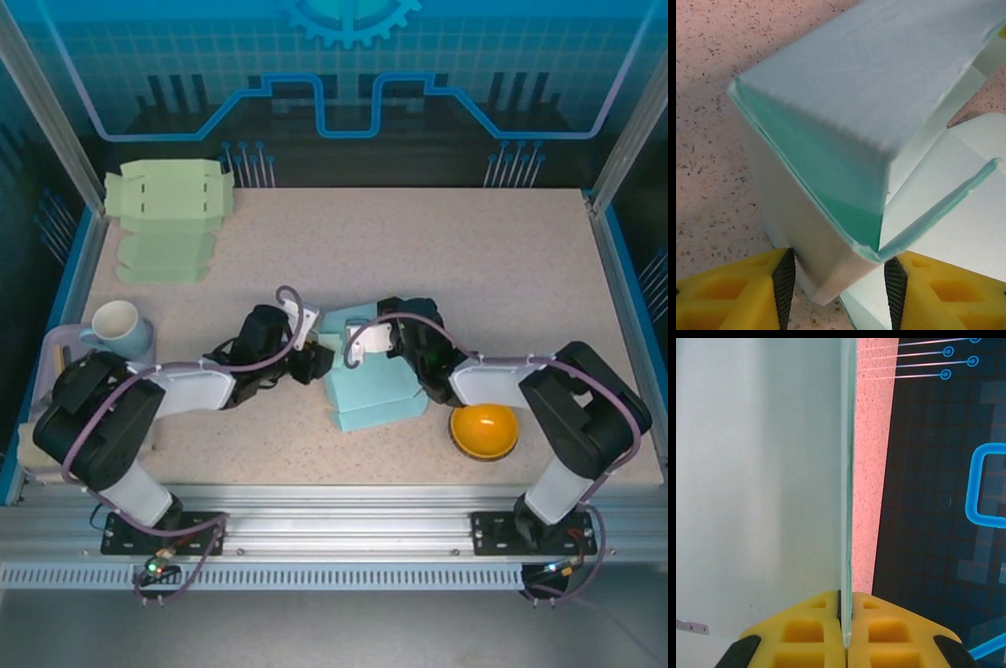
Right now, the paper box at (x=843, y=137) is 6.2 cm from the gripper tips.
